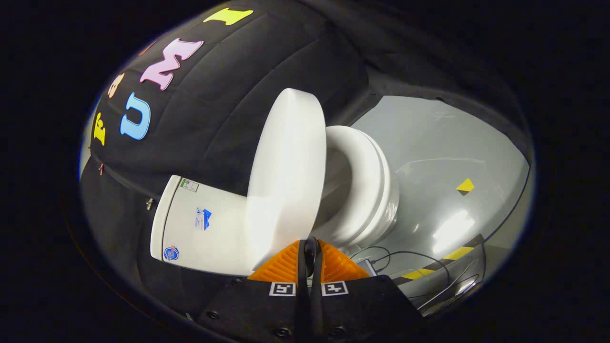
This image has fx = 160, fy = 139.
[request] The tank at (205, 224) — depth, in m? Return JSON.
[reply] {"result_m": 0.361}
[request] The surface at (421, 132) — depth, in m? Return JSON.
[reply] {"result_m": 0.505}
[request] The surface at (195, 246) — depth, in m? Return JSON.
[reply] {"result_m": 0.290}
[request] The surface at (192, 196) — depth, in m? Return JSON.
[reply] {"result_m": 0.392}
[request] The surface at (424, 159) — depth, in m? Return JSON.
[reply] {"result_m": 0.464}
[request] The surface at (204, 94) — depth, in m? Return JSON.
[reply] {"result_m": 0.506}
